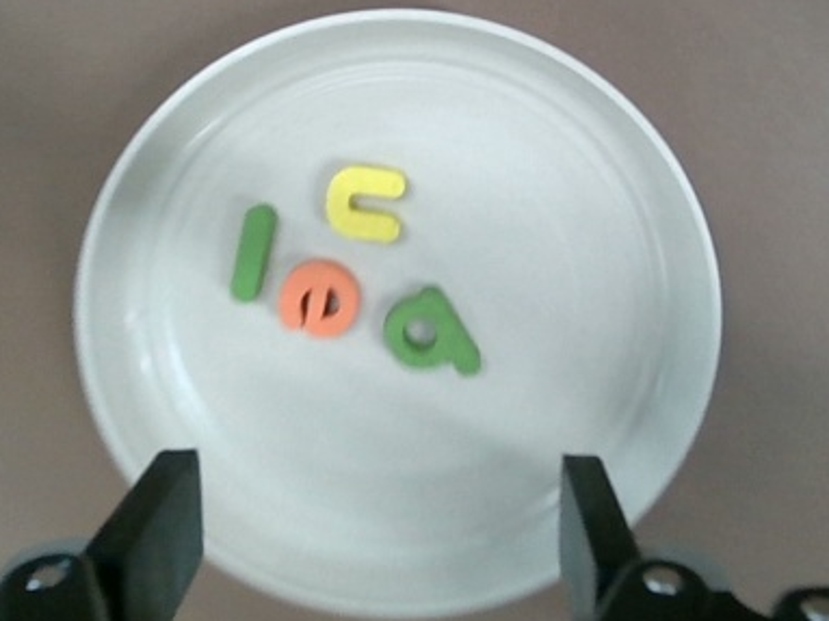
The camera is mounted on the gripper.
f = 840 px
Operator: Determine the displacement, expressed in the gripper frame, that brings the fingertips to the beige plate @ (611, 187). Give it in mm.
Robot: In the tool frame, the beige plate @ (611, 187) is offset from the fingertips by 65 millimetres to the right, 48 millimetres up and 105 millimetres forward.
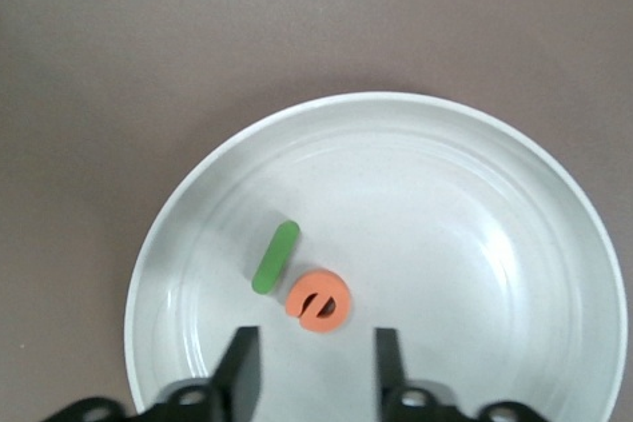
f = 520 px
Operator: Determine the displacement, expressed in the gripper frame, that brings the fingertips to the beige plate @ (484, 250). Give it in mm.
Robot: In the tool frame, the beige plate @ (484, 250) is offset from the fingertips by 67 millimetres to the right, 20 millimetres up and 58 millimetres forward.
